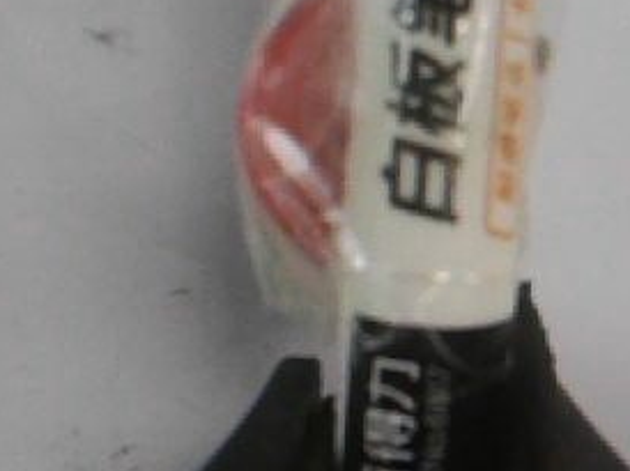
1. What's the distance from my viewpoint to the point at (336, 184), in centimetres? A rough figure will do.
10 cm
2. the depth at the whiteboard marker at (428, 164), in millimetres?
98 mm
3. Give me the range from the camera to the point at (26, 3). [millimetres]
137 mm
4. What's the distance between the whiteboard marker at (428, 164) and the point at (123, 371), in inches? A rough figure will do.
3 in
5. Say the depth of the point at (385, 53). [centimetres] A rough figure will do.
10 cm
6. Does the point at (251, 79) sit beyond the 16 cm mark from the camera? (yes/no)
no
